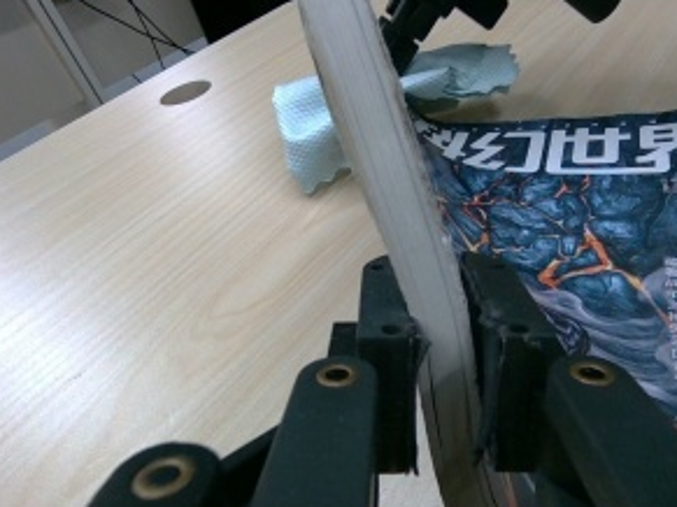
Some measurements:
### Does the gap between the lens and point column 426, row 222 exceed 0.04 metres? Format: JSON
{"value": true}

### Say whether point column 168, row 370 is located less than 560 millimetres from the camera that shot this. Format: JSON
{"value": true}

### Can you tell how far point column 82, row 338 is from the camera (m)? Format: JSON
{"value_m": 0.267}

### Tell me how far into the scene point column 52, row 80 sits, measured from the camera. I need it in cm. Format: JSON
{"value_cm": 214.4}

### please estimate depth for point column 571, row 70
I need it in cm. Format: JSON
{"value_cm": 35.0}

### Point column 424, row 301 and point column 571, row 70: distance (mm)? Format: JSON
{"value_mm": 339}

